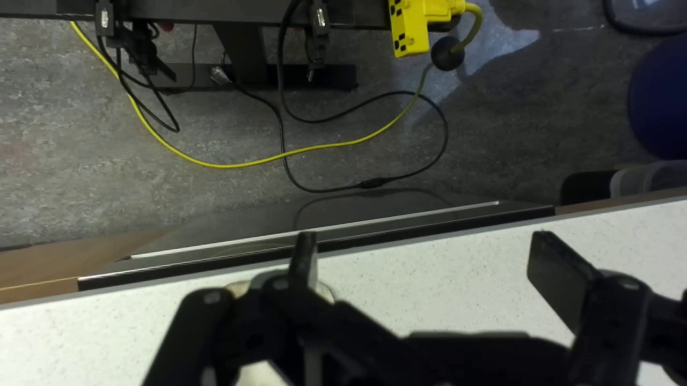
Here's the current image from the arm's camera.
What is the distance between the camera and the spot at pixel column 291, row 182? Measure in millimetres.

1277 millimetres

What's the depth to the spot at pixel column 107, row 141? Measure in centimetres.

117.8 centimetres

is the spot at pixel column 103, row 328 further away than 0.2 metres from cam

Yes

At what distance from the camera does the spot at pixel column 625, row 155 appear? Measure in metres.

1.452 metres

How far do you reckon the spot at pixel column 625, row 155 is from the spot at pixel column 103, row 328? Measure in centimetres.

167.8 centimetres

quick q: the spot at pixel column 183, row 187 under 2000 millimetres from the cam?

Yes

